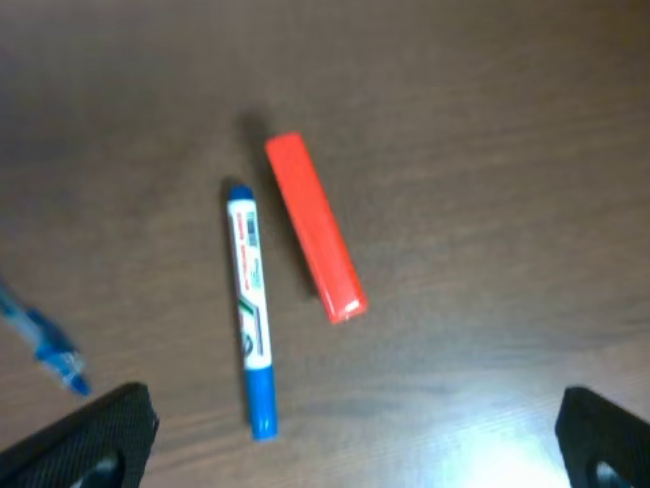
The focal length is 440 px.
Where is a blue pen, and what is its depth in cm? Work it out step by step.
Position in the image: (243, 205)
Opposite edges: (240, 186), (265, 439)
Span in the image = √((265 - 240)² + (439 - 186)²) = 254 px
Actual span ≈ 14.0 cm
Depth = focal length × actual span / span in the image = 440 × 14.0 / 254 = 24.3 cm
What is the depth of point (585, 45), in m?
0.308
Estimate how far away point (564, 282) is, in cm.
28.8
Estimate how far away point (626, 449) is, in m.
0.072
